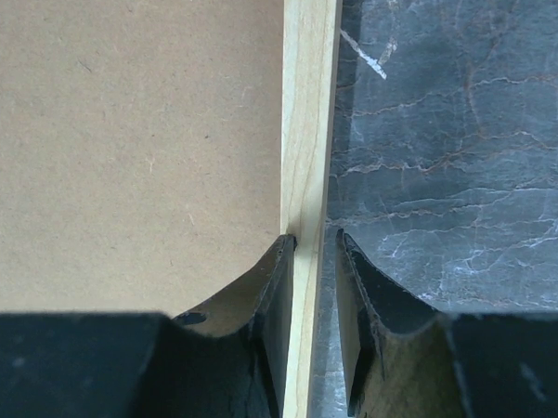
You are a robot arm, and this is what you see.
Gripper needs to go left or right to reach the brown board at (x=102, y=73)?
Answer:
Left for the brown board at (x=102, y=73).
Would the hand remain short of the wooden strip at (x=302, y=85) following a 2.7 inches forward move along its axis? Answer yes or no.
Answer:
no
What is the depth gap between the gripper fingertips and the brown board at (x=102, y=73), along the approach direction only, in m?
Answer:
The brown board at (x=102, y=73): 0.042 meters.
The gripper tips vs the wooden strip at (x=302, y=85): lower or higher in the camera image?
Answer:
The gripper tips are lower in the camera image.
